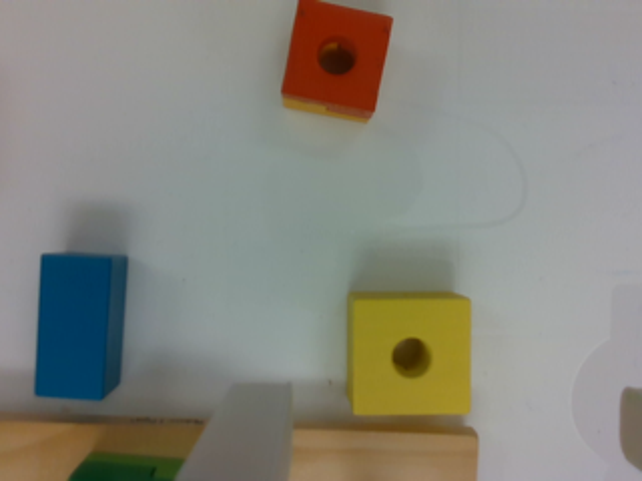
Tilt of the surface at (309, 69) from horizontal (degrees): 2
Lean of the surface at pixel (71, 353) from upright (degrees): 89
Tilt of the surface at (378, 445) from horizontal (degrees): 1
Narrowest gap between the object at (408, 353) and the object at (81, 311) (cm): 10.0
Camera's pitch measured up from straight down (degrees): 2
